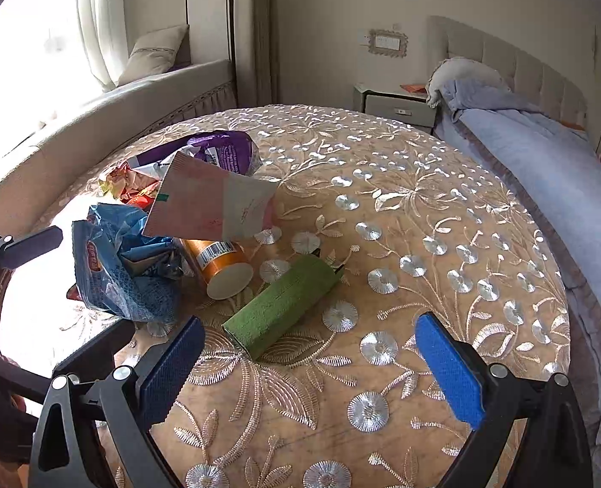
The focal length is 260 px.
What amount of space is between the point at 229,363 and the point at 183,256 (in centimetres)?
8.0

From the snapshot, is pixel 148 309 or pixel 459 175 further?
pixel 459 175

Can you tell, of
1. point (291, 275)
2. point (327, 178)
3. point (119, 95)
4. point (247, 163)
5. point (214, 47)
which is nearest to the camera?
point (291, 275)

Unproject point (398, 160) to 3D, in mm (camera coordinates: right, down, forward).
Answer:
(140, -121, 345)

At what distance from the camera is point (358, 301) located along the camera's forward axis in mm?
179

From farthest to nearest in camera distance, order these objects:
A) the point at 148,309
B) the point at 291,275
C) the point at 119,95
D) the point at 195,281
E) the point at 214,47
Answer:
the point at 214,47, the point at 119,95, the point at 195,281, the point at 291,275, the point at 148,309

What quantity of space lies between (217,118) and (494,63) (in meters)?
1.971

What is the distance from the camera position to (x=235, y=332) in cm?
13.5

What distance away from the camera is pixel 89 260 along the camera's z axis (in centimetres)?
12.2

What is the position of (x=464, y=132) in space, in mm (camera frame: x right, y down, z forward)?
(827, -572, 1048)

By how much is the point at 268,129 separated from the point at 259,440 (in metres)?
0.455

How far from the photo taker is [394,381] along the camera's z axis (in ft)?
0.438

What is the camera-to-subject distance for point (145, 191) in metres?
0.206

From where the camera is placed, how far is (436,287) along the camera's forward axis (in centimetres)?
18.4

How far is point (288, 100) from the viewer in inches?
65.11

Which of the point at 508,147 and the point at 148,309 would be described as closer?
the point at 148,309

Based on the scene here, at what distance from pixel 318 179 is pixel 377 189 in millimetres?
69

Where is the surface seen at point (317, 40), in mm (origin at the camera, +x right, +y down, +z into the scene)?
(100, -1352, 1342)

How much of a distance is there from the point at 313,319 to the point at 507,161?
1069mm

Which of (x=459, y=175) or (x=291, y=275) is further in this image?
(x=459, y=175)

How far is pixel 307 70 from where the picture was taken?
4.917 ft

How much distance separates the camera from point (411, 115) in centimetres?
130.5

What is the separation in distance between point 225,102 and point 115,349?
1316 mm
